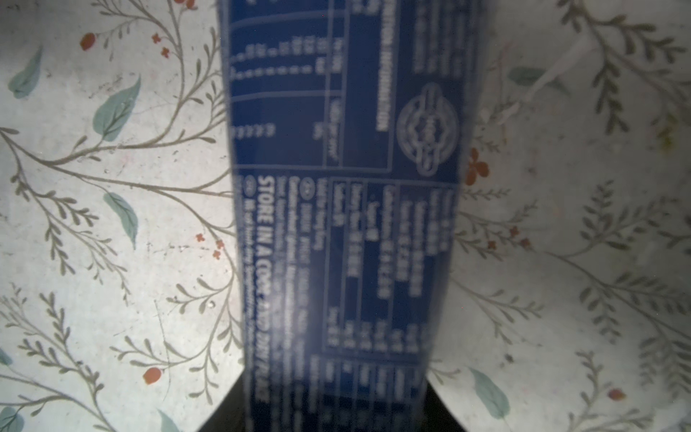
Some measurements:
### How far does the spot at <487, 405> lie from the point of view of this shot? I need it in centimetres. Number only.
10.8

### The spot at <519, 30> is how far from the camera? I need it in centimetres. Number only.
9.3

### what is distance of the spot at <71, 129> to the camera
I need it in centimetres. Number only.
11.1

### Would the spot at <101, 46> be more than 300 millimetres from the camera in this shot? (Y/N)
N.

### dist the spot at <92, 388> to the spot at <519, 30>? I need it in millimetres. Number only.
249

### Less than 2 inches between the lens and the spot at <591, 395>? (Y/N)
N.

